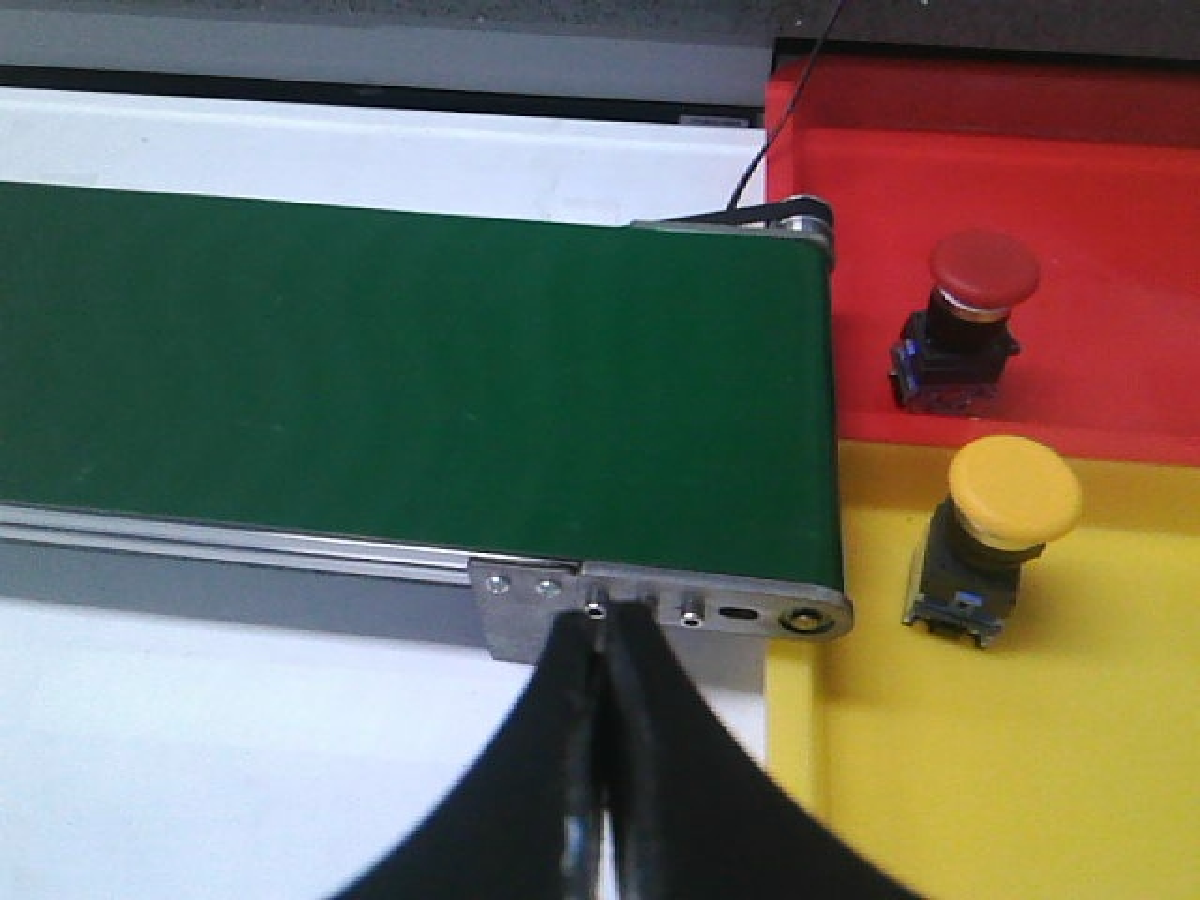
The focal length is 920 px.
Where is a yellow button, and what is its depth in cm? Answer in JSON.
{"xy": [1019, 497], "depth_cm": 27.5}
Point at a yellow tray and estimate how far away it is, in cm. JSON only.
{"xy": [1026, 767], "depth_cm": 30.2}
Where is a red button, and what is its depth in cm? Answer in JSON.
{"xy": [985, 270], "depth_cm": 33.2}
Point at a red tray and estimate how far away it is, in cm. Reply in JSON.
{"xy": [1064, 158], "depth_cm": 48.8}
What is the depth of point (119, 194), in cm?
37.9
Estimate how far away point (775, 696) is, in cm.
28.9
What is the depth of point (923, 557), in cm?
31.8
